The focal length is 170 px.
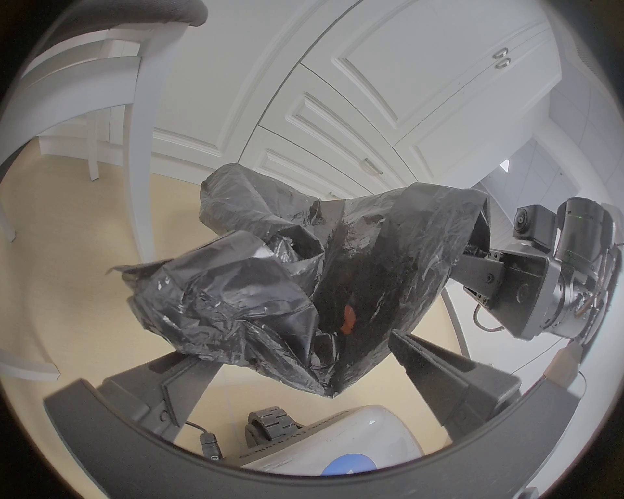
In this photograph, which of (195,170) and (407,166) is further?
(407,166)

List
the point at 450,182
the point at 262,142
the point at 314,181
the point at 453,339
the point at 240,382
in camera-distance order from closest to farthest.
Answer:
the point at 240,382 → the point at 262,142 → the point at 314,181 → the point at 450,182 → the point at 453,339

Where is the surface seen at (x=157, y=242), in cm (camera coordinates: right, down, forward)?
(-37.0, -1.7, 31.6)

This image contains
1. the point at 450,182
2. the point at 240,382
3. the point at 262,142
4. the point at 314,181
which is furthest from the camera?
the point at 450,182

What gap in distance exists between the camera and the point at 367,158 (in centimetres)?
51.2

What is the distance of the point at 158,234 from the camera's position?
1.070 feet

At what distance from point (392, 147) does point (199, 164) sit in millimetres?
616

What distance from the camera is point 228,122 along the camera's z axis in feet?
1.09

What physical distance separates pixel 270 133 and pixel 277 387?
63.5 cm

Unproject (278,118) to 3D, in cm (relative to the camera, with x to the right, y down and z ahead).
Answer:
(-8.3, -33.4, 35.5)

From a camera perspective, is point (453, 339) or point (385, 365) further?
point (453, 339)

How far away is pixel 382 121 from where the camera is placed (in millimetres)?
401

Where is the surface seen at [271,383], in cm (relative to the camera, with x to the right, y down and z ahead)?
(-9.3, 30.7, 31.9)

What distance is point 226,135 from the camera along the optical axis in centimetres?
35.8

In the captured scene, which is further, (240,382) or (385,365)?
(385,365)

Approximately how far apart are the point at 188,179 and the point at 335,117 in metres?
0.48

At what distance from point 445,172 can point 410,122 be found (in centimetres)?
38.7

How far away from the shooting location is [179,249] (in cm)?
34.9

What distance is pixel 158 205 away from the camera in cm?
35.2

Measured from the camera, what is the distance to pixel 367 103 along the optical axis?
35.2cm

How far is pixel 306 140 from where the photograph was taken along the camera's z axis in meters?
0.43

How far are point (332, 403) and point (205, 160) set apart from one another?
2.557ft

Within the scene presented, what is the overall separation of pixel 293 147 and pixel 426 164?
0.55m
